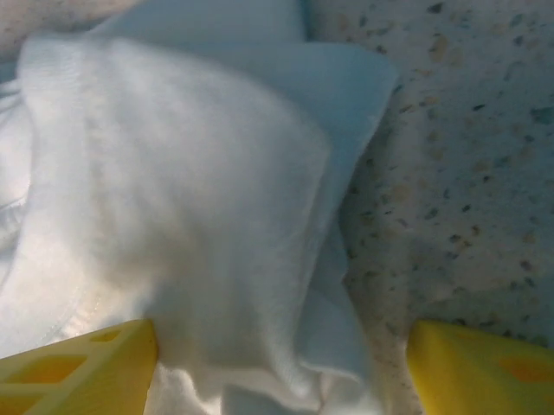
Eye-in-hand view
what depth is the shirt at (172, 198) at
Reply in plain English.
That's 8.3 centimeters.
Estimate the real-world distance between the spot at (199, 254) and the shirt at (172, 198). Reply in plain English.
It comes to 1.5 centimeters.
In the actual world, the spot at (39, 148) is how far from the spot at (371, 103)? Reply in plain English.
Looks like 8.6 centimeters.
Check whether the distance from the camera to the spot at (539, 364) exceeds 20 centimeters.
No
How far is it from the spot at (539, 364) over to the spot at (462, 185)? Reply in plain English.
3.9 centimeters
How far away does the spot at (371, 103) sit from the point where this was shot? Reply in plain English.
Around 7.4 centimeters.
